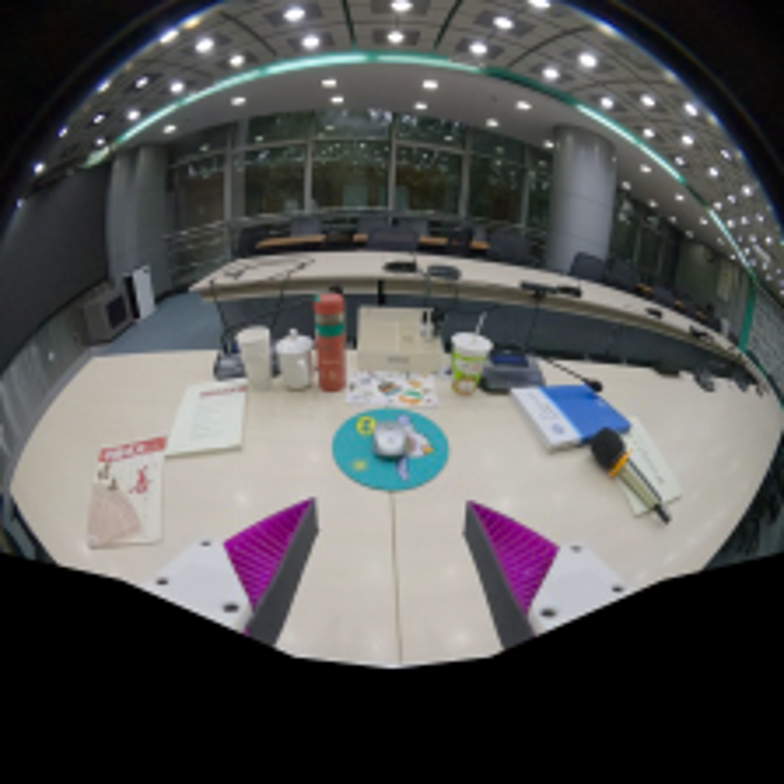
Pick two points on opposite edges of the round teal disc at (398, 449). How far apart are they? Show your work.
True size ≈ 21.3 cm
Endpoints: (334, 449), (446, 449)
Apparent size = 446 − 334 = 112 px
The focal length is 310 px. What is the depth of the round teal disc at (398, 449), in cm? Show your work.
Distance from the camera = focal length × true size / apparent size = 310 × 21.3 / 112 = 59.0 cm
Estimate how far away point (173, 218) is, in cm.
363.1
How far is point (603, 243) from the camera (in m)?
3.081
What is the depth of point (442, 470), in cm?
53.4
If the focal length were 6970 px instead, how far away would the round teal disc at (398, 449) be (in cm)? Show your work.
Distance from the camera = focal length × true size / apparent size = 6970 × 21.3 / 112 = 1325.5 cm
